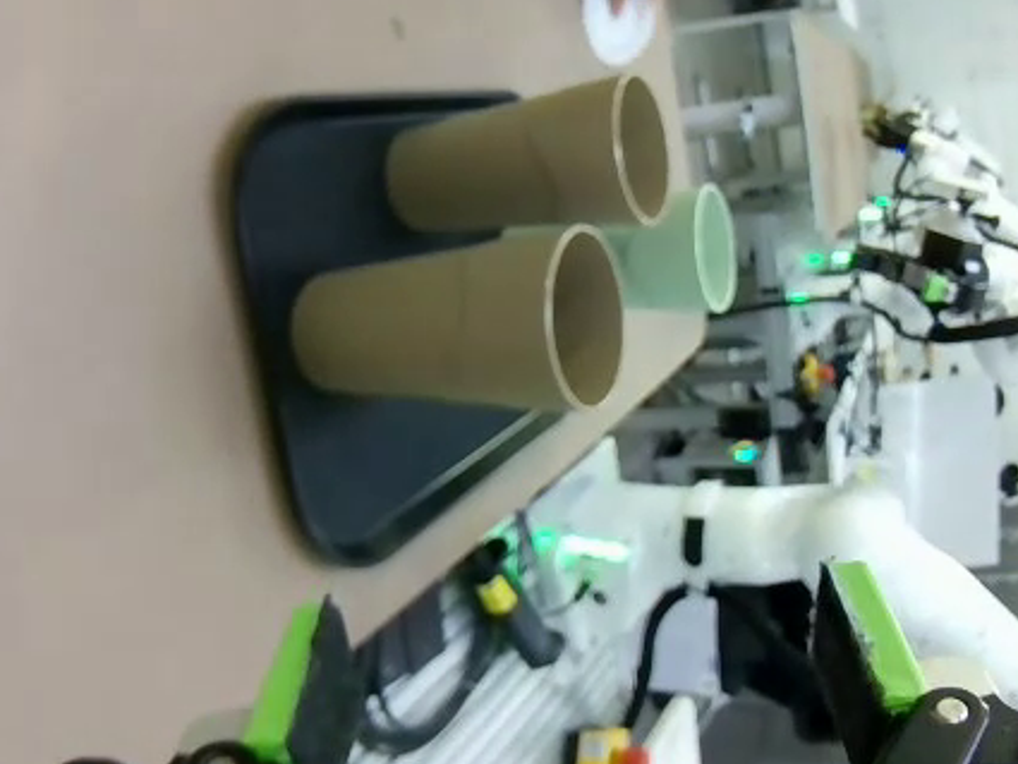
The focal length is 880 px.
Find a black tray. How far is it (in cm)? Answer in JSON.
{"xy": [374, 470], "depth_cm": 50.2}
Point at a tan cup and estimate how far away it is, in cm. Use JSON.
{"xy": [509, 322], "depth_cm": 37.0}
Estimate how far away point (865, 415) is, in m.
2.548
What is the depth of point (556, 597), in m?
0.922
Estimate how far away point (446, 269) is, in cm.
40.2
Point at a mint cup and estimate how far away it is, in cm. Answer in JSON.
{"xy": [679, 257], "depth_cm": 55.5}
